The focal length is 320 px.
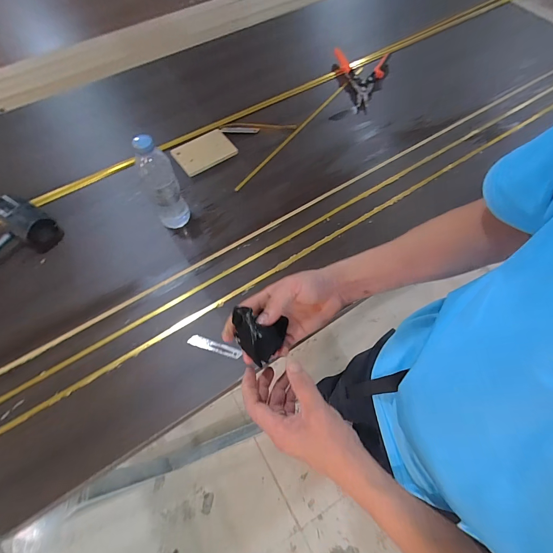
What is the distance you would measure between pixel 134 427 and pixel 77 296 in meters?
0.282

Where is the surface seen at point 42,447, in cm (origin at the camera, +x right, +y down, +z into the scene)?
(-37.5, 27.3, 51.4)

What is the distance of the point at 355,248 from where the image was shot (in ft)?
2.290

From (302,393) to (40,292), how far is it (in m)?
0.582

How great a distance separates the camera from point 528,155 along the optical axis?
0.307m

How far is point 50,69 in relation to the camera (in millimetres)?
1458

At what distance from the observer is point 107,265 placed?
66.9 centimetres

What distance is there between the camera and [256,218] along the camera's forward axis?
0.729 metres

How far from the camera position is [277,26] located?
107.4 centimetres

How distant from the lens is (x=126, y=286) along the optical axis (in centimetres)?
65.2

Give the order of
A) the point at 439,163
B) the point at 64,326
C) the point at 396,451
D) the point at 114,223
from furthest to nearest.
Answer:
the point at 439,163, the point at 114,223, the point at 64,326, the point at 396,451

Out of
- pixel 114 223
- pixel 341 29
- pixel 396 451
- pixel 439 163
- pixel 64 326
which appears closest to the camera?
pixel 396 451

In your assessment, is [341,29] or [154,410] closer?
[154,410]

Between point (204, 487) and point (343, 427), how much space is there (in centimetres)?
114.9

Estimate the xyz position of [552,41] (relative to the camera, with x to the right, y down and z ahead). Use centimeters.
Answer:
(86.8, -74.0, 100.9)

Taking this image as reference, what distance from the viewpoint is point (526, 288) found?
0.260m

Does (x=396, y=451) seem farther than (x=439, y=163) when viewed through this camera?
No

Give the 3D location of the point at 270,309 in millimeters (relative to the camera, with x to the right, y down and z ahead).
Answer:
(-8, 41, 390)

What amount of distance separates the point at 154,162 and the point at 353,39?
1098 mm

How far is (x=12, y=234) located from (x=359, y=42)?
54.19 inches

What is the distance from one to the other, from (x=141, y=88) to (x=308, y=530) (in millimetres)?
1565

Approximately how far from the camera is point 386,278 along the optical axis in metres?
0.430

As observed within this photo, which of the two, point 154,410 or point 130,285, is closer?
point 154,410
